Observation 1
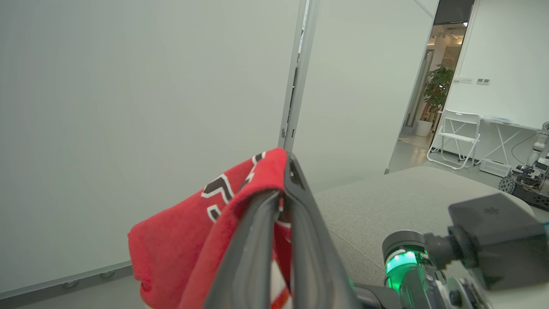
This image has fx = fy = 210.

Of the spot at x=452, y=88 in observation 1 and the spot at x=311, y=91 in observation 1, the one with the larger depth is the spot at x=452, y=88 in observation 1.
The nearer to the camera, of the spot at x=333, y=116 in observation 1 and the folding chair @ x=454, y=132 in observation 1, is the spot at x=333, y=116 in observation 1.
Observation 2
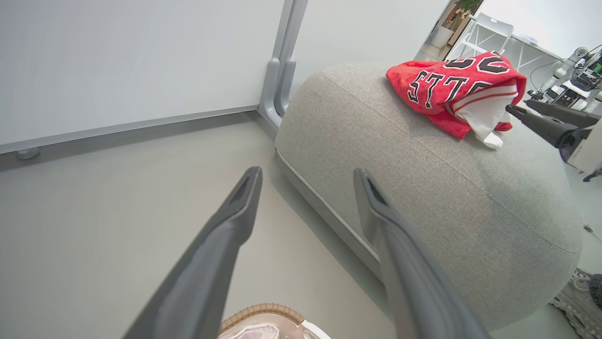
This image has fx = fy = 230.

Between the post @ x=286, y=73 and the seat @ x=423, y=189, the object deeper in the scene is the post.
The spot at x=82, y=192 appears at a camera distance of 45.7cm.
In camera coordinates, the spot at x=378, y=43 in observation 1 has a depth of 102.0cm.
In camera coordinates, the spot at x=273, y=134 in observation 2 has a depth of 80.1cm.
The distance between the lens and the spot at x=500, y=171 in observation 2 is 33.7cm.
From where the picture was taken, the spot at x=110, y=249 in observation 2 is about 40.6cm away.
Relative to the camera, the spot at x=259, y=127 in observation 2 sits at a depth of 80.3cm.
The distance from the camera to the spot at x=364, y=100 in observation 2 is 41.7cm.
